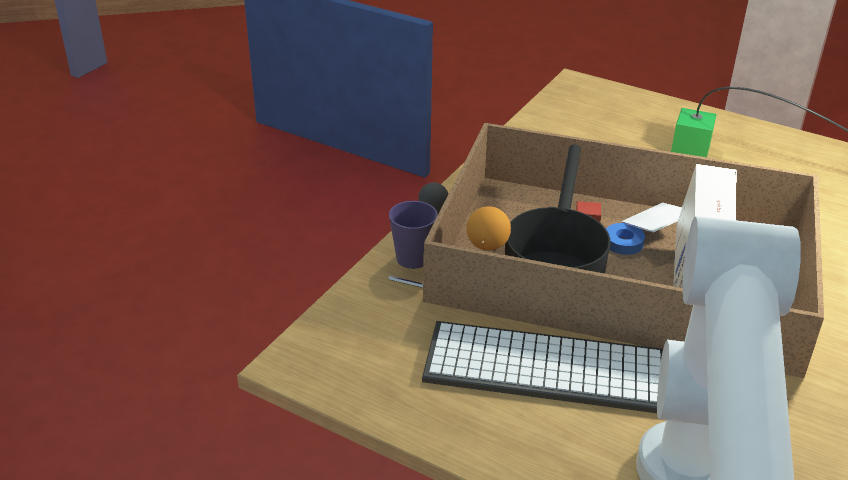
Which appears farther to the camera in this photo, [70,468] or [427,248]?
[70,468]

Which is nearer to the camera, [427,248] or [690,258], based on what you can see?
[690,258]

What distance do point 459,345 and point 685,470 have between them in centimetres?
39.4

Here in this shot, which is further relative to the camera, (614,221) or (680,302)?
(614,221)

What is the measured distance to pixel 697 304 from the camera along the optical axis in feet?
3.69

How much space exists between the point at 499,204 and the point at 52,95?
257.7 cm

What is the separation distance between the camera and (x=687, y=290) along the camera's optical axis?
112.5cm

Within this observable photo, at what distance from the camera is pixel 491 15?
4.50 metres

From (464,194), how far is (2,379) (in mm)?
1499

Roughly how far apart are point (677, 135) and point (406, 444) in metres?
0.94

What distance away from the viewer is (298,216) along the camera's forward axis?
3.21 m

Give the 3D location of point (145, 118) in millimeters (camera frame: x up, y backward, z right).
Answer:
(452, -3705, -1037)

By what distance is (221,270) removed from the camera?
2.97 meters

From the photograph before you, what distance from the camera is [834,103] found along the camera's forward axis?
386.6 cm

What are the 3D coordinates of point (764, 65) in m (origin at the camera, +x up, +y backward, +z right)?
(0.617, -3.516, 1.203)

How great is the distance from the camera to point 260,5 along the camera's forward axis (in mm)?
3379

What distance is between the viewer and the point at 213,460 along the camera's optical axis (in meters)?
2.38
